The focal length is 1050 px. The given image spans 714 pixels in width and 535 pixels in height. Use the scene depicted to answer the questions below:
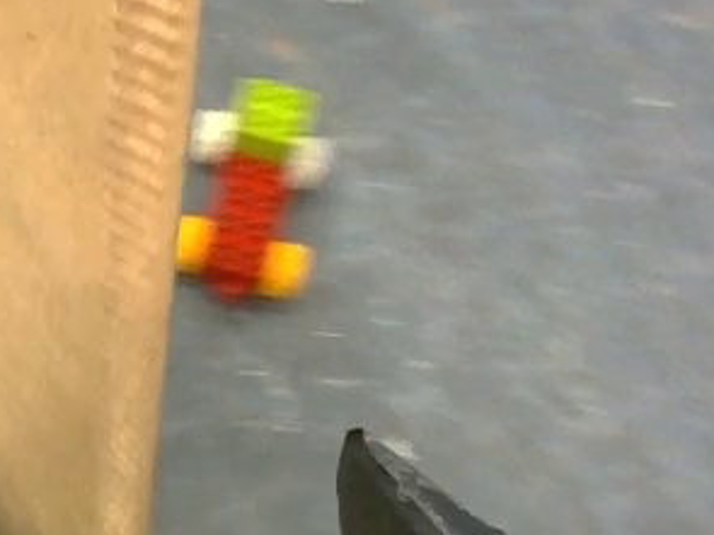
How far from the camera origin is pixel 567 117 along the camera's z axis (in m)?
0.625

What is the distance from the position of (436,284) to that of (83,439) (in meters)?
0.447

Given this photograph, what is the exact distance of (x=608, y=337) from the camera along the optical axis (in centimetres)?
56.2

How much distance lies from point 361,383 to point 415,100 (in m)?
0.176

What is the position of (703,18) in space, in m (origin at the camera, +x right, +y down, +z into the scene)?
(0.204, -0.149, 0.696)

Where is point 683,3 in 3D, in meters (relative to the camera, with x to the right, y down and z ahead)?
(0.193, -0.159, 0.698)

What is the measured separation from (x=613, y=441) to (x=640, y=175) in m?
0.163

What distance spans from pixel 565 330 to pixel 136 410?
474 mm

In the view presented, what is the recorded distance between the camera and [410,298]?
537 millimetres

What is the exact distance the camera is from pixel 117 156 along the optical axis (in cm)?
8.6

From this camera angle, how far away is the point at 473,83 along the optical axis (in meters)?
0.616

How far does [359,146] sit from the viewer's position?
0.572 metres

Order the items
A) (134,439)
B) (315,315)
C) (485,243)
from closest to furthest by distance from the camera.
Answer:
(134,439), (315,315), (485,243)

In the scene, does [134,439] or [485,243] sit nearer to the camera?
[134,439]

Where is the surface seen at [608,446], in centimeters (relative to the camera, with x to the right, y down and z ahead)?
(11.9, 8.8, 53.2)

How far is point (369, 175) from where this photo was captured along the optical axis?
22.23 inches

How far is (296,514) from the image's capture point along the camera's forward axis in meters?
0.465

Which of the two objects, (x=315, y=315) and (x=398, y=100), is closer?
(x=315, y=315)

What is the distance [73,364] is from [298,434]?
0.388m

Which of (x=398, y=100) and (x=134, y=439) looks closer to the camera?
(x=134, y=439)

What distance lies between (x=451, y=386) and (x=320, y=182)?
0.407 feet

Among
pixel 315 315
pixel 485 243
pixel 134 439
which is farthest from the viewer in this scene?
pixel 485 243

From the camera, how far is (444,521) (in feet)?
0.366
